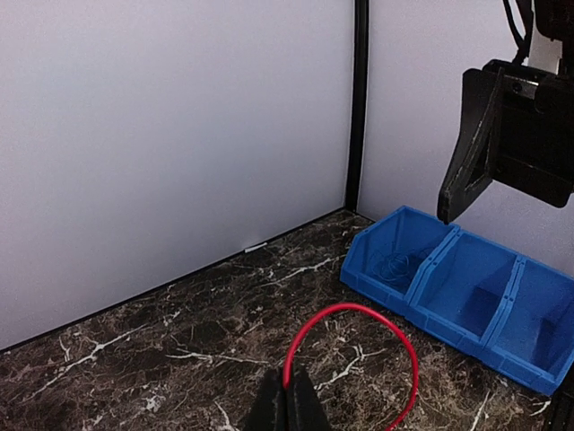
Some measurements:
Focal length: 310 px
What is the depth value of the spot at pixel (380, 243)?
25.1 inches.
Does the gap between the lens and the spot at pixel (439, 348) exceed 40 inches?
No.
In this picture, how far from the camera is the spot at pixel (154, 215)?
22.7 inches.
What's the depth of the spot at pixel (220, 124) in this frame?
23.7 inches.
What's the range from the camera to the spot at pixel (335, 131)?
33.0 inches.
